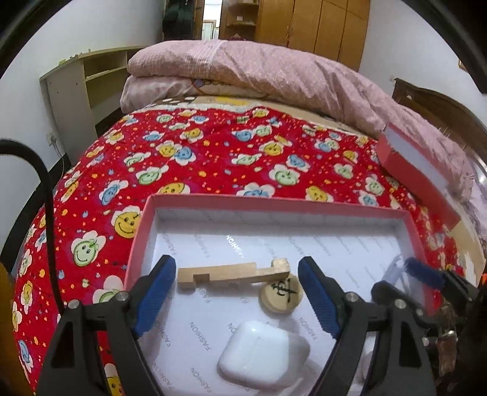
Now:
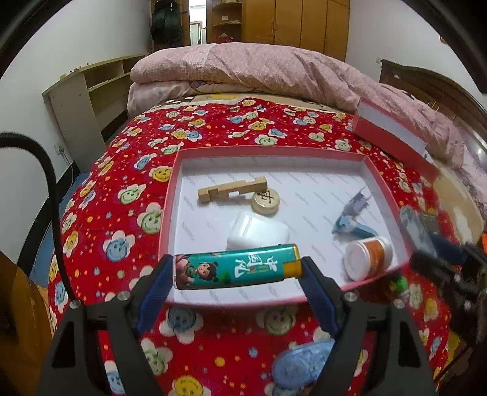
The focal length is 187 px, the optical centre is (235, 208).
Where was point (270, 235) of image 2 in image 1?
[284, 363]
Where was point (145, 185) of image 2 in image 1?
[104, 238]
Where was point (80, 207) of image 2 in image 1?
[35, 246]
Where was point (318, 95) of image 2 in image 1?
[337, 110]
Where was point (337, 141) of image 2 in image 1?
[368, 179]
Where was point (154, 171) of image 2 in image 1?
[118, 217]
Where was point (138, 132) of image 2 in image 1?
[119, 138]
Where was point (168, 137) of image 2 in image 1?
[151, 153]
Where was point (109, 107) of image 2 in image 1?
[108, 98]
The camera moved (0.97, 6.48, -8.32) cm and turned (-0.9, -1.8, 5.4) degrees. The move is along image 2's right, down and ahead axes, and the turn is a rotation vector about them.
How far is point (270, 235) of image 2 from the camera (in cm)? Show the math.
Match in image 1: (284, 363)
Lens distortion: too large to triangulate
Depth ≈ 16.7 cm
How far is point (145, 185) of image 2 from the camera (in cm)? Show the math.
Match in image 1: (104, 238)
Lens distortion: too large to triangulate
Depth ≈ 21.9 cm
